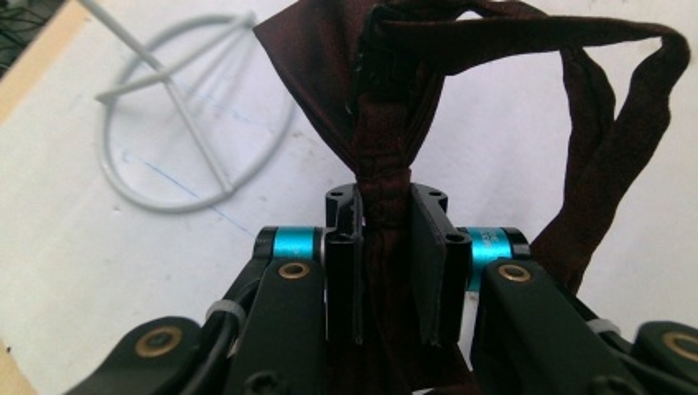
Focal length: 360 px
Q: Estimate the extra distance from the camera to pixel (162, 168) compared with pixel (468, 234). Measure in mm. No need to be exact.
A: 138
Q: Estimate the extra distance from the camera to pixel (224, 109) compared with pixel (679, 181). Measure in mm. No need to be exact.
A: 63
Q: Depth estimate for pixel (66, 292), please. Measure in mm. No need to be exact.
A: 208
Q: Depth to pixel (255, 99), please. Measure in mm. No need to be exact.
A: 219
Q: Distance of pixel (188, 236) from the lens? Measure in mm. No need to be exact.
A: 202
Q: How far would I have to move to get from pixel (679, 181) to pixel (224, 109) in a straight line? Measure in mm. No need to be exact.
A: 239
